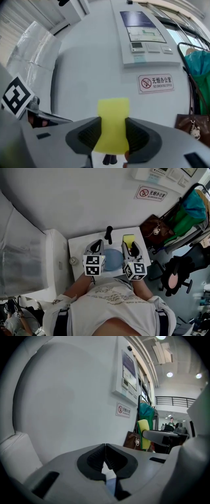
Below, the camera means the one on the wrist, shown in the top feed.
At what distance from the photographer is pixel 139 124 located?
0.07m

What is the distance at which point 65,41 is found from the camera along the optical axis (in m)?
0.70

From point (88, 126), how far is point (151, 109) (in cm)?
36.4

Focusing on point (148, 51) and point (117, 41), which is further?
point (117, 41)

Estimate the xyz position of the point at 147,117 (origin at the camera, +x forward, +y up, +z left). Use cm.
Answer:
(27.2, -19.2, -23.5)

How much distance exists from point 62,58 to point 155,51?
2.709 ft

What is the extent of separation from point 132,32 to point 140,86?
0.44 m

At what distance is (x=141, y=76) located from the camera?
340 millimetres

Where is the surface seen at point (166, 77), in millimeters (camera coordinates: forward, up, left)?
(287, 50, -393)

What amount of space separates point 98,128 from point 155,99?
0.36 meters

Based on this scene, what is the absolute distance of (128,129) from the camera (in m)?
0.08

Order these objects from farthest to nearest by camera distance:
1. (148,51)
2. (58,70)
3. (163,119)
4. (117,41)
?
(58,70) → (117,41) → (148,51) → (163,119)

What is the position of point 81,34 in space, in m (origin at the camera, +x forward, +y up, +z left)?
(0.625, 0.603, 0.299)

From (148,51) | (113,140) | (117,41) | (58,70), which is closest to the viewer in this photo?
(113,140)

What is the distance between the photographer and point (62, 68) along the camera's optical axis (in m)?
0.55

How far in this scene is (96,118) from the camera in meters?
0.10

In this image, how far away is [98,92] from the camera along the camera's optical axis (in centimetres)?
39.1

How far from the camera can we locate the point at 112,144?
0.09m

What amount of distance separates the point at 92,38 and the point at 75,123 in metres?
0.70

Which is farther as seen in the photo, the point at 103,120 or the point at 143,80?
the point at 143,80

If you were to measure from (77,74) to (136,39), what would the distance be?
516 mm

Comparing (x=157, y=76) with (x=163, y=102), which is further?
(x=157, y=76)

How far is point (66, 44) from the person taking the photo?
0.65m
